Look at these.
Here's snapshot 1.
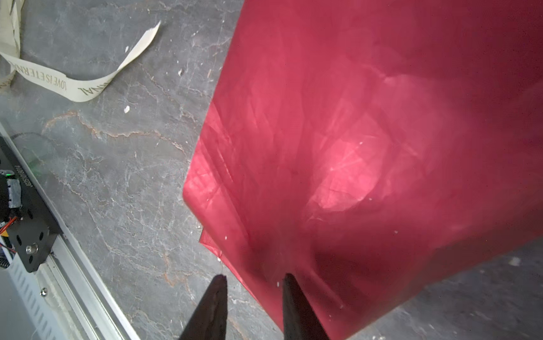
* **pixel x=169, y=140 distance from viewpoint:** 190 millimetres.
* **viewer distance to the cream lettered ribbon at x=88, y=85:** 201 millimetres.
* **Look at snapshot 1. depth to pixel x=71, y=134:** 235 millimetres.
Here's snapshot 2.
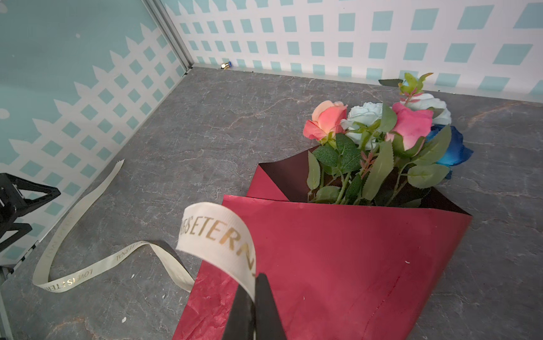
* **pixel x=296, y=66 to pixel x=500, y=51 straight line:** 351 millimetres.
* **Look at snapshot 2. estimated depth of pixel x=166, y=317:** 308 millimetres.
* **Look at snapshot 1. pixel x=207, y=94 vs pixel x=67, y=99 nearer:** Pixel x=207, y=94.
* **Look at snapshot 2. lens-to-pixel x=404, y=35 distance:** 389 millimetres.
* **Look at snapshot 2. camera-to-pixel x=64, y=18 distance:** 450 millimetres.
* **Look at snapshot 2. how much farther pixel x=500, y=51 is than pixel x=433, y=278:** 134 millimetres.
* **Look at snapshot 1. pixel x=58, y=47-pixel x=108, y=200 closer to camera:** Pixel x=108, y=200.
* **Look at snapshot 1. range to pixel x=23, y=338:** 248 millimetres.
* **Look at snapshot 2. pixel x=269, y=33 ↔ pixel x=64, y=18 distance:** 477 millimetres.
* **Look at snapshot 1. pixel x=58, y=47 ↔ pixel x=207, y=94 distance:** 245 millimetres.
